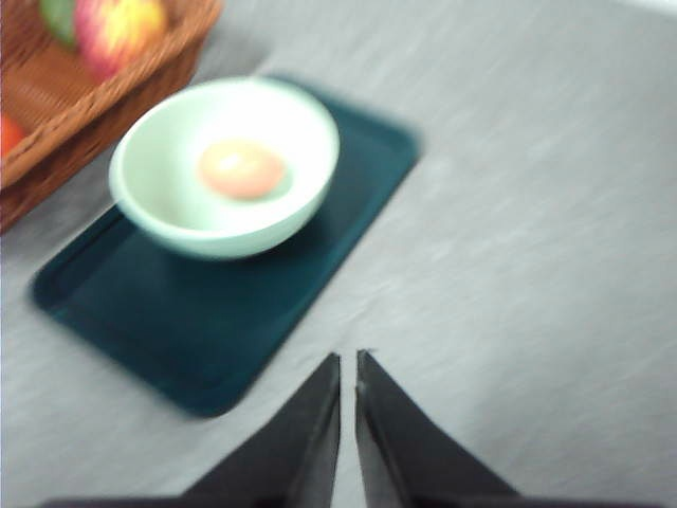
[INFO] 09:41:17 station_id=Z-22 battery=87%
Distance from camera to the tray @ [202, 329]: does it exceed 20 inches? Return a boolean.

False

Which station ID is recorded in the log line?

Z-22

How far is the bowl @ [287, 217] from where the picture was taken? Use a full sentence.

Seen from the camera, the bowl @ [287, 217] lies at a depth of 11 inches.

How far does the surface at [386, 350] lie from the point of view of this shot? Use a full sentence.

In this image, the depth of the surface at [386, 350] is roughly 12 inches.

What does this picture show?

A pale green bowl holding an egg-like object sits on a dark tray on a grey surface, with part of a basket of fruit-like items at the top left and dark gripper fingers at the bottom.

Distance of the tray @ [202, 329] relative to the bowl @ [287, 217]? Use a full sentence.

Going straight from the bowl @ [287, 217] to the tray @ [202, 329] covers 3 inches.

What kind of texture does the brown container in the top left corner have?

It has a woven, wicker-like texture.

